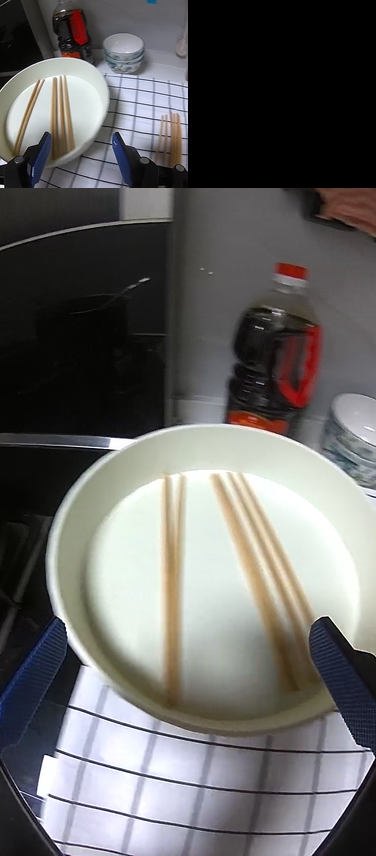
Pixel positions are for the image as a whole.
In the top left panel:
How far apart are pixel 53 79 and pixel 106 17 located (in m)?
0.258

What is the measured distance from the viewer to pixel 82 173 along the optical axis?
0.211 m

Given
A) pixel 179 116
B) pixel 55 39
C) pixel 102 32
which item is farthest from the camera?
pixel 55 39

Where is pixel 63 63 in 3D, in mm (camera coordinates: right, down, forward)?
(-83, -87, 343)

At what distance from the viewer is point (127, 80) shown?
34.8 centimetres

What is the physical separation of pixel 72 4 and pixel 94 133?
311 mm

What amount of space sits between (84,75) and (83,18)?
15.8 cm

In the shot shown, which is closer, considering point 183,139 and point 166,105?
point 183,139

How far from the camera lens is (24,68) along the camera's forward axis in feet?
1.496

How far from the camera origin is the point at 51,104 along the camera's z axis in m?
0.301

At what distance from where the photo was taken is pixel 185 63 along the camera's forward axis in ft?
1.227

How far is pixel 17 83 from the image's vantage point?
327 millimetres

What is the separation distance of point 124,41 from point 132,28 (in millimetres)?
63

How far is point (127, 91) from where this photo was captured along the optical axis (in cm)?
33.2

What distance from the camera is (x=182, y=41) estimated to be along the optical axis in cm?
32.4

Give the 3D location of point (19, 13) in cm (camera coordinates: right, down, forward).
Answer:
(-21.1, -25.0, 27.8)

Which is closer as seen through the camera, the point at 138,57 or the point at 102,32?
the point at 138,57

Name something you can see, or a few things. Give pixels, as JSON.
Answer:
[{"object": "white bowl", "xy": [101, 93]}]
